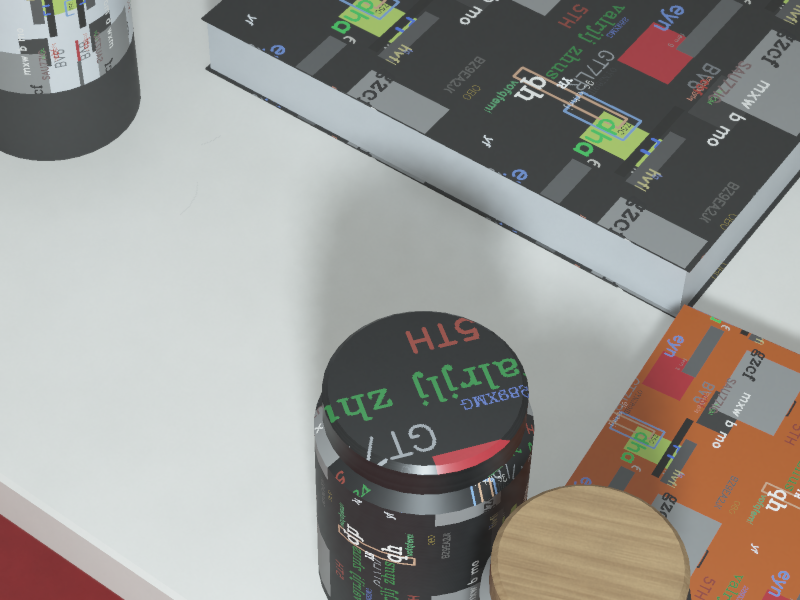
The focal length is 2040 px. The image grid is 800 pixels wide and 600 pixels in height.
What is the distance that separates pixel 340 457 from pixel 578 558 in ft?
0.296

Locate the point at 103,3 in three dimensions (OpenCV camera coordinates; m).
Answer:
(-0.121, -0.121, 0.833)

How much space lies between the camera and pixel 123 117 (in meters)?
0.886

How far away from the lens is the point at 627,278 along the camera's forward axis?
832 millimetres

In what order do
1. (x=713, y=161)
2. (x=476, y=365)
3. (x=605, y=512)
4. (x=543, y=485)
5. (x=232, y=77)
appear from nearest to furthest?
(x=605, y=512) < (x=476, y=365) < (x=543, y=485) < (x=713, y=161) < (x=232, y=77)

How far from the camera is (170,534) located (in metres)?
0.756

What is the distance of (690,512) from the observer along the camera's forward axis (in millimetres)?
748

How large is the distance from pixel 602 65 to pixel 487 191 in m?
0.080

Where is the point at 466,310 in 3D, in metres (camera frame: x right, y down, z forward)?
(0.027, 0.004, 0.828)

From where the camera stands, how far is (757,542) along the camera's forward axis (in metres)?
0.739

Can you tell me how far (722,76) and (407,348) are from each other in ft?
0.877

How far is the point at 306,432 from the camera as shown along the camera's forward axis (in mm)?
787

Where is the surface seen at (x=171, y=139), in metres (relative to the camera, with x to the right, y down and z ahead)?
(-0.100, -0.070, 0.889)

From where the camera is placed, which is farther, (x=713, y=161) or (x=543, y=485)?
(x=713, y=161)

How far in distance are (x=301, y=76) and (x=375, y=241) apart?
0.084 m

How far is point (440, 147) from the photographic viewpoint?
2.796ft

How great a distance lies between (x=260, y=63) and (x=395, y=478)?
0.979ft

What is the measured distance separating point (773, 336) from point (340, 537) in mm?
227

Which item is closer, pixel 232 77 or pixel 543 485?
pixel 543 485

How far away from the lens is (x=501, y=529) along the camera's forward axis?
62.3 cm

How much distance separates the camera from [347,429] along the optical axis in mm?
652

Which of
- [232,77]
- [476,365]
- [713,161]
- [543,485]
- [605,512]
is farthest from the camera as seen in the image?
[232,77]
